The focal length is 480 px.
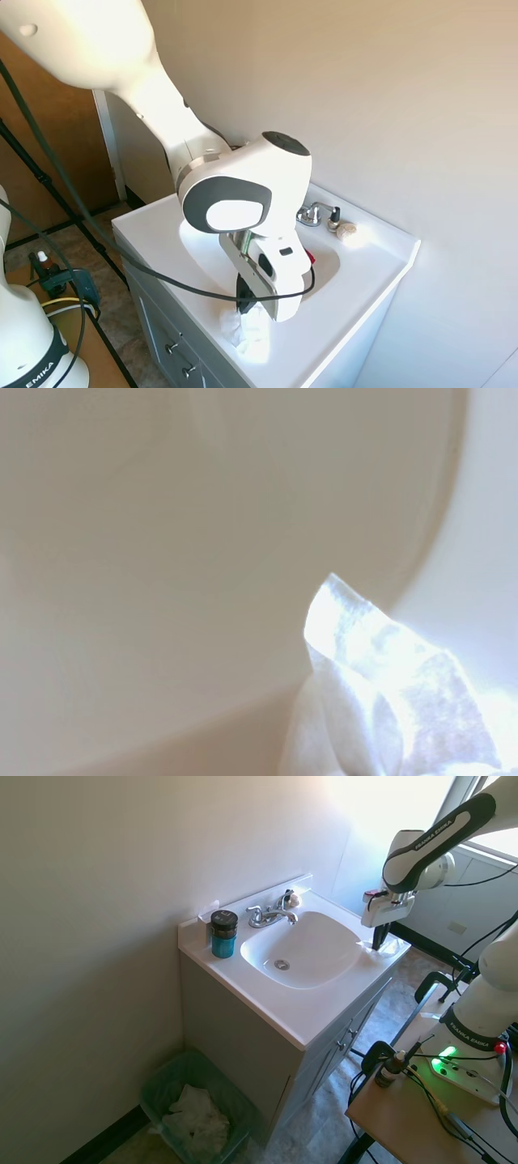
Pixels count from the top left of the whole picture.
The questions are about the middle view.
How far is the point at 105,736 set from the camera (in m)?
0.18
